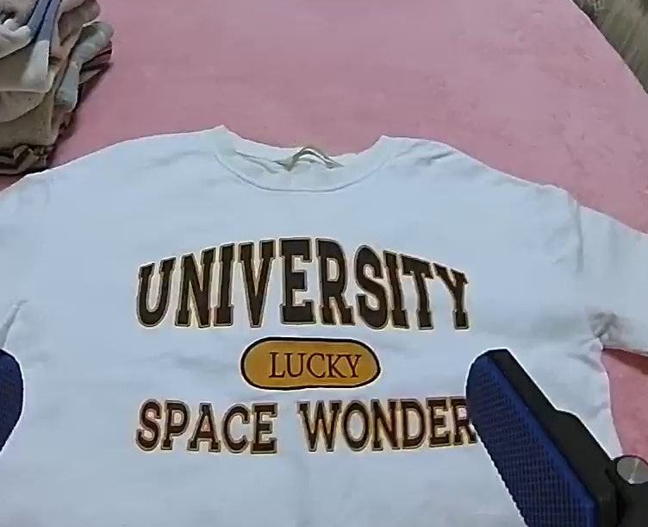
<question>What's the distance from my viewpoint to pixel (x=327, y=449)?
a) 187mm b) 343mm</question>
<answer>b</answer>
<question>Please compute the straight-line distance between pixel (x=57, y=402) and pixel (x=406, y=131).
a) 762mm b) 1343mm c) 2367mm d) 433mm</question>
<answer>d</answer>
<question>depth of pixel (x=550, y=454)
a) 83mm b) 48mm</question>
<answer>a</answer>
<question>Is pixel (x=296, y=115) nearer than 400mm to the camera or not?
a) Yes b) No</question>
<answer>b</answer>
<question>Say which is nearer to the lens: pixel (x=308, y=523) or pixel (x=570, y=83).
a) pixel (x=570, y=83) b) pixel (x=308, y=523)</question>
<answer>b</answer>
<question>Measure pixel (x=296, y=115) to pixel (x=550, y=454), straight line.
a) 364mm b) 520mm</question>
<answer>b</answer>
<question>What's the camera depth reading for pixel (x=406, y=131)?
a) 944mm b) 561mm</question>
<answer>b</answer>
